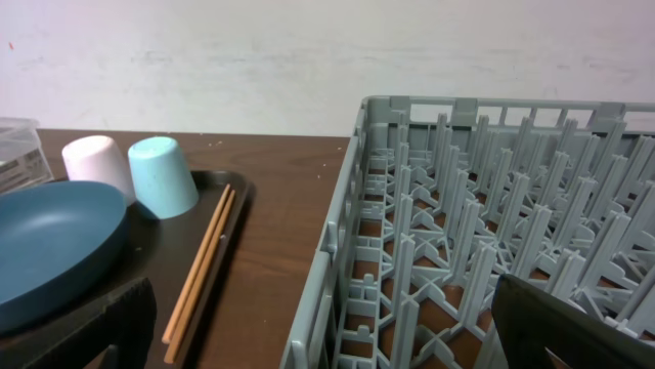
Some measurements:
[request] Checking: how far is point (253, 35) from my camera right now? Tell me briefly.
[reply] From the viewpoint of this photo, point (253, 35) is 55.5 cm away.
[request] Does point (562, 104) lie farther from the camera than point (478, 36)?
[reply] No.
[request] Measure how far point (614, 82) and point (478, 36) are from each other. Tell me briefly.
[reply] The distance of point (614, 82) from point (478, 36) is about 22.6 cm.
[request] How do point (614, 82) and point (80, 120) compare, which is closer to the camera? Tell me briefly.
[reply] Between point (614, 82) and point (80, 120), the lens is nearest to point (614, 82).
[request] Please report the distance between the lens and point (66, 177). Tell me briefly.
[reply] Along the camera's viewing axis, point (66, 177) is 48.5 cm out.
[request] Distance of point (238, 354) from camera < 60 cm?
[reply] Yes.
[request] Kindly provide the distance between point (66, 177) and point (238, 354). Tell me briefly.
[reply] distance from point (66, 177) to point (238, 354) is roughly 41.2 cm
